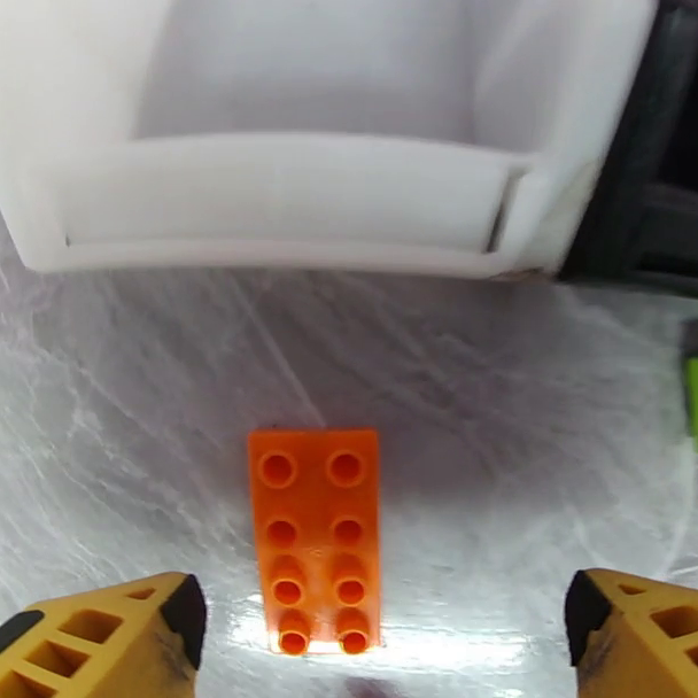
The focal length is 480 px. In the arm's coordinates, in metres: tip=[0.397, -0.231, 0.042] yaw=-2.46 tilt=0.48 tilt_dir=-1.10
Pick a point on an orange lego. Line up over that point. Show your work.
Orange lego: pixel (316, 540)
Spot straight below the gripper: (388, 558)
Offset right in the image ≈ -0.018 m
Offset up in the image ≈ 0.005 m
Image right, in the arm's axes = (cos(yaw), sin(yaw)) = (cos(-2.46), sin(-2.46)) = (-0.777, -0.630)
Image up, in the arm's axes = (-sin(yaw), cos(yaw)) = (0.630, -0.777)
Move = offset right · image right + offset up · image up = -0.018 · (-0.777, -0.630) + 0.005 · (0.630, -0.777) = (0.017, 0.007) m
New position = tip + move = (0.397, -0.231) + (0.017, 0.007) = (0.414, -0.224) m
Distance to move = √(0.017² + 0.007²) = 0.018 m
Lined up to begin with (within 0.02 m)? 0.018 < 0.02, so yes
